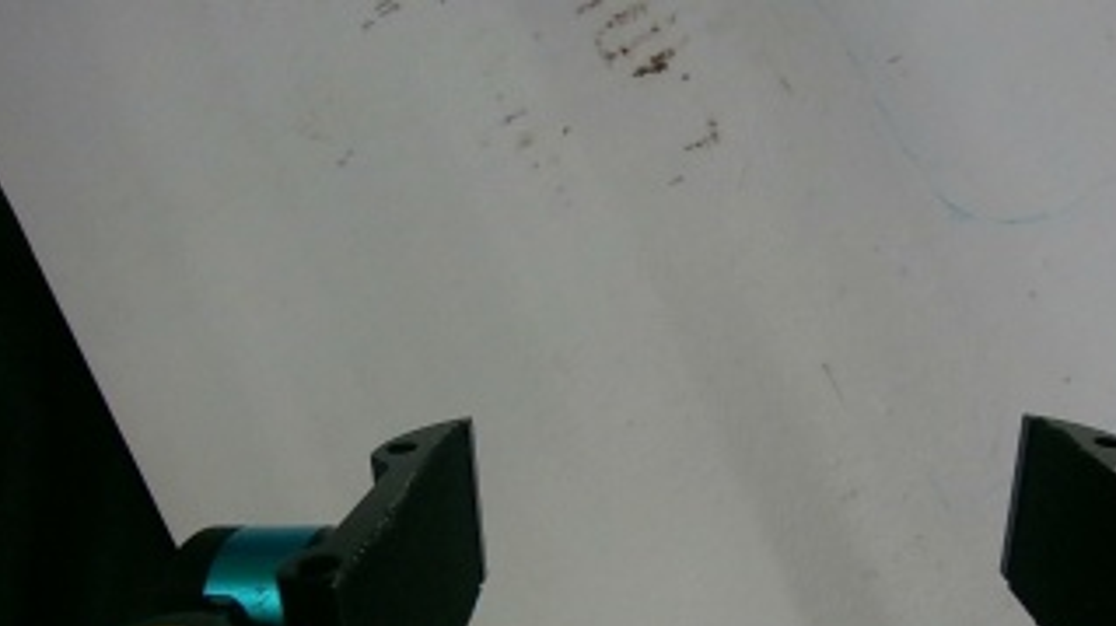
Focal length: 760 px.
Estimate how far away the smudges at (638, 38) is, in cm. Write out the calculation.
Real span: about 3.2 cm
Opposite edges: (596, 38), (683, 38)
Span in the image = 683 - 596 = 87 px
Depth = focal length * real span / span in the image = 760 * 3.2 / 87 = 28.0 cm
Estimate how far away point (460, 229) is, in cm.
27.6
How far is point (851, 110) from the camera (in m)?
0.269
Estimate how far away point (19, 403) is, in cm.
27.6
